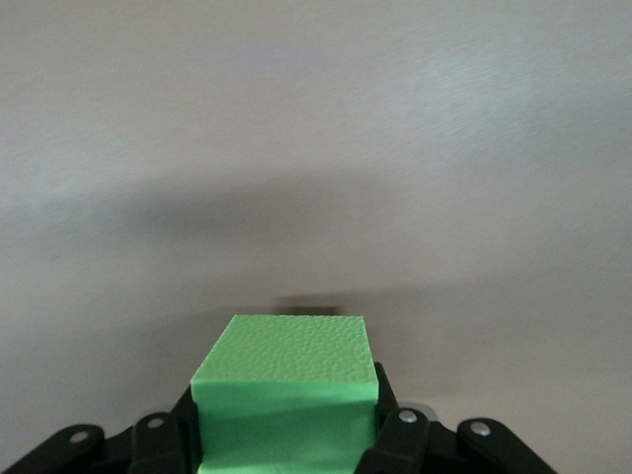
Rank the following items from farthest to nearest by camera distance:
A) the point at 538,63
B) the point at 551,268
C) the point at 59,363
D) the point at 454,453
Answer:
the point at 59,363, the point at 551,268, the point at 538,63, the point at 454,453

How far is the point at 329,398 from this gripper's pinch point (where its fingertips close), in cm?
4.6

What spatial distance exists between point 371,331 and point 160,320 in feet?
0.38

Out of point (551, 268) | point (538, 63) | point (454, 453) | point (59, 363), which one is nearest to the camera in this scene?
point (454, 453)

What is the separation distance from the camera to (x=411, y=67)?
17.6 centimetres

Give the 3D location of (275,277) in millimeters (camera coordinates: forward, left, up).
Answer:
(200, 23, -21)

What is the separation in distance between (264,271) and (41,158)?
0.12m

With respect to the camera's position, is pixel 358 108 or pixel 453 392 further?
pixel 453 392

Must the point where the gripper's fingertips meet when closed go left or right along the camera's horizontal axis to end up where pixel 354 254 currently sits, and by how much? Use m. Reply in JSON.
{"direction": "right", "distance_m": 0.029}

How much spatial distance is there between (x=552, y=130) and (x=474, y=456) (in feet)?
0.50

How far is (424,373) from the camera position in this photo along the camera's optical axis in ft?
0.69

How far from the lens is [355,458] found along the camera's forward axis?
0.412 ft

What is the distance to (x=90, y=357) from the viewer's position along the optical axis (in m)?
0.21

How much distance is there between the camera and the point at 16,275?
205 millimetres

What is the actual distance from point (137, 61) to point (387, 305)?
17.2cm

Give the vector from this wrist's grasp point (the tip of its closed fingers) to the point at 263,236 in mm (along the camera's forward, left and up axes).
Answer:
(32, 17, 61)

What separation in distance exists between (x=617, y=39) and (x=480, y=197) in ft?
0.29

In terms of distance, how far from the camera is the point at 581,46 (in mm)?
172

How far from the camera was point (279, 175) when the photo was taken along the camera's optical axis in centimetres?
18.9

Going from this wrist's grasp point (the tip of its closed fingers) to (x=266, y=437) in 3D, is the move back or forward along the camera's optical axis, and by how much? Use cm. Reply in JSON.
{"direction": "back", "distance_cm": 4.0}

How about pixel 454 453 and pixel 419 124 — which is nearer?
pixel 454 453

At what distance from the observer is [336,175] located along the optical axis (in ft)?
0.62

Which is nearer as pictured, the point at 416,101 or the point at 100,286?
the point at 416,101

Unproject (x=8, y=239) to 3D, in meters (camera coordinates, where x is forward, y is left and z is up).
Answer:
(0.200, 0.164, 0.000)

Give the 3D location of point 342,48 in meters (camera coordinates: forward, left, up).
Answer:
(0.175, -0.011, 0.088)

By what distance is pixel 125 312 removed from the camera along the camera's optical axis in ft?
0.68

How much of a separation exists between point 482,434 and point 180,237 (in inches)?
6.26
